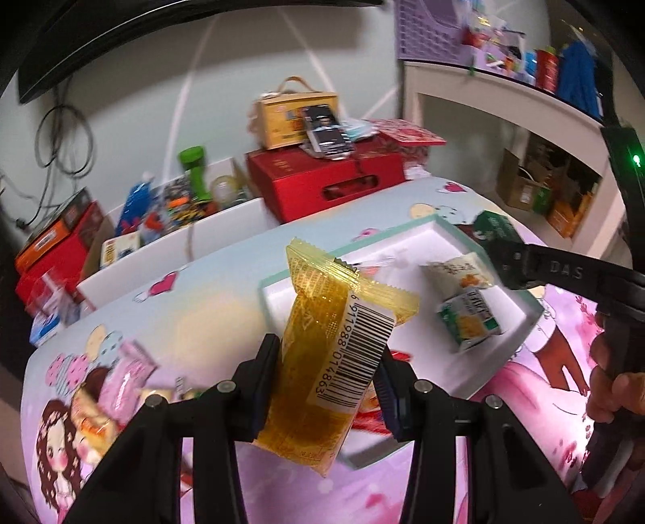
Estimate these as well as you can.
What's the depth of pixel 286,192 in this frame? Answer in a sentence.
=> The camera is 45.9 centimetres from pixel 286,192.
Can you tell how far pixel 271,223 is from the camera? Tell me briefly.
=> Estimated at 52.5 centimetres.
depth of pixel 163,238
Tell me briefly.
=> 35.8 centimetres from the camera.
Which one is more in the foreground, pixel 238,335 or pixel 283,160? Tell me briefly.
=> Pixel 238,335, I think.
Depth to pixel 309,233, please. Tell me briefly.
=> Somewhere near 39.8 centimetres.
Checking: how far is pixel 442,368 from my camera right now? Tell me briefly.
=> 22.4 centimetres from the camera.
